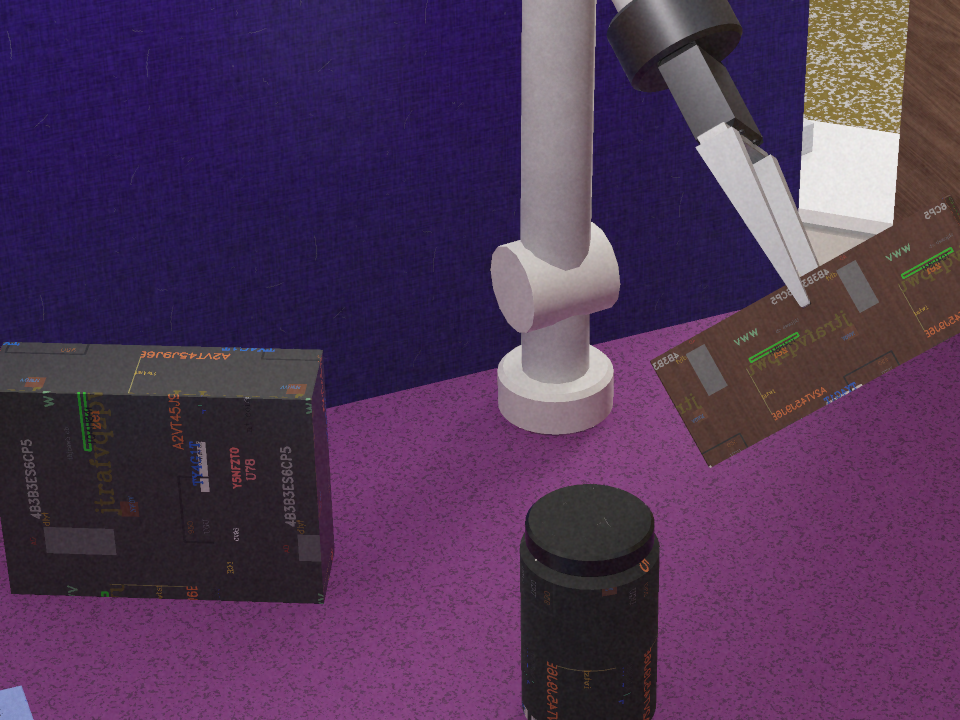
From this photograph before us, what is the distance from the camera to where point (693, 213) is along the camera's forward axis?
7.217 ft

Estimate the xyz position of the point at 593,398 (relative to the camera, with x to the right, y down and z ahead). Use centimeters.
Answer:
(7.9, 2.7, 186.6)

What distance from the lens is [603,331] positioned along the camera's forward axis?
7.300 ft

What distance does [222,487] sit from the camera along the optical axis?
5.492 ft

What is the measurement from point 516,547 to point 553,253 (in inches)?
8.00

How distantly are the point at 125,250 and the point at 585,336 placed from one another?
0.376 m

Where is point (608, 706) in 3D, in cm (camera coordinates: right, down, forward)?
(7.6, 20.4, 157.3)

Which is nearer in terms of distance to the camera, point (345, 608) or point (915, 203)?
point (345, 608)

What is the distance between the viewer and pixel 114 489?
5.516ft

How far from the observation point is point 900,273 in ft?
4.904

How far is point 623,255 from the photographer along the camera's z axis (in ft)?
7.196

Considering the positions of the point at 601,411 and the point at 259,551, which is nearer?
the point at 259,551

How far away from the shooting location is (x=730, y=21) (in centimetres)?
156.2

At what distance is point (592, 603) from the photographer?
1.530 metres

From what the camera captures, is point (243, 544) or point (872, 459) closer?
point (243, 544)

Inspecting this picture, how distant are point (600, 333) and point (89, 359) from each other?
25.57 inches

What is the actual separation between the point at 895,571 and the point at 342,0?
598mm

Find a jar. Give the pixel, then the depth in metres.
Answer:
(589,606), 1.532 metres
